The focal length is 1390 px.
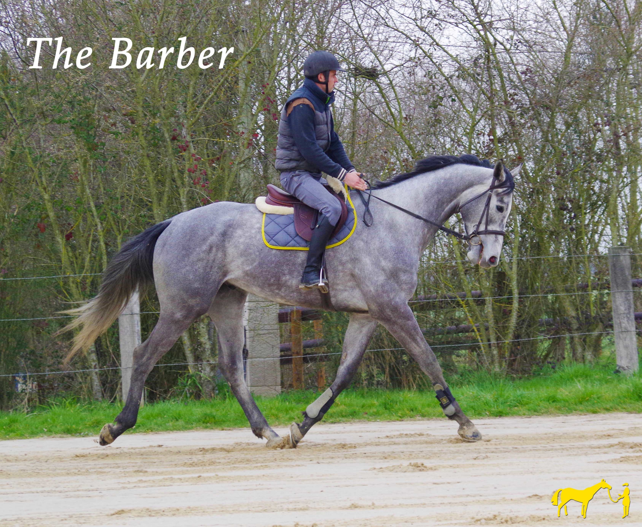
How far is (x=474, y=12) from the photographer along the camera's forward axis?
53.7 feet

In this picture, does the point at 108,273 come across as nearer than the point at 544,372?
Yes

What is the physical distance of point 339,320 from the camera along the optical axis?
16.0 meters

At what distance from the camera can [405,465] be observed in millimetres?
9000

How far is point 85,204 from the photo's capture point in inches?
639

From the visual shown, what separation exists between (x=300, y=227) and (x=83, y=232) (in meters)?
6.24

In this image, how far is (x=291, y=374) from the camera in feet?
55.7

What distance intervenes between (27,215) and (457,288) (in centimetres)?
524

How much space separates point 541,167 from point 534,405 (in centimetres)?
408

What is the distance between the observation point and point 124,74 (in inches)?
632

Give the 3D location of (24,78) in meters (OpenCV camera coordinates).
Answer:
(-3.57, -2.22, 16.67)

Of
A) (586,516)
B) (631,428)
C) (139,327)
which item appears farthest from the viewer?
(139,327)

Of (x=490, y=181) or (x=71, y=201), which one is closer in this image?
(x=490, y=181)

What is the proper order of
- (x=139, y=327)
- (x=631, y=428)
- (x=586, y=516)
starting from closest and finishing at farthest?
(x=586, y=516), (x=631, y=428), (x=139, y=327)

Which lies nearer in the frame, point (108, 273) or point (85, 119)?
point (108, 273)

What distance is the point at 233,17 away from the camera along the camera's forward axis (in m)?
16.3

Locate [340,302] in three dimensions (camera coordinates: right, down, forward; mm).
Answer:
(156, 307, 11000)

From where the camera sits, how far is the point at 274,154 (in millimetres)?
17234

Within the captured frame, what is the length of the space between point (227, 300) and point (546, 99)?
242 inches

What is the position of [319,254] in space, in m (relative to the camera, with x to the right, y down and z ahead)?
(-0.01, -0.07, 10.62)

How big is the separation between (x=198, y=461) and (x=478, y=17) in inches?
325

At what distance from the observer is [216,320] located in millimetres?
12008

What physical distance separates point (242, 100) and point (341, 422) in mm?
4764
